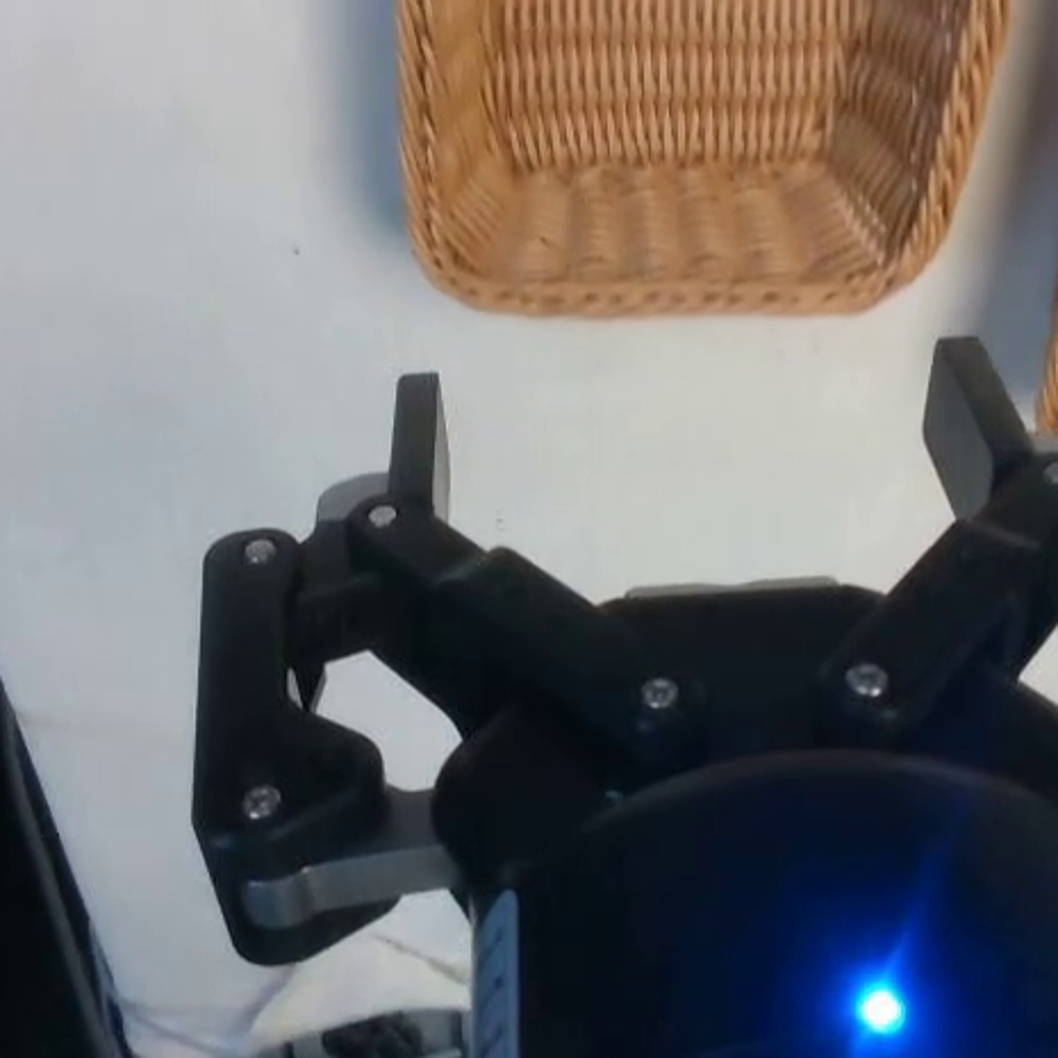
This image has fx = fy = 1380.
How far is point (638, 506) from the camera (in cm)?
66.8
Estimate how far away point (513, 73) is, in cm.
50.8
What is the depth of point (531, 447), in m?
0.639
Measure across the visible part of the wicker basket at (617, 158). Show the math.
Real size ~ 19.7 cm
Opposite edges: (403, 156), (970, 156)
Apparent size = 970 - 403 = 567 px
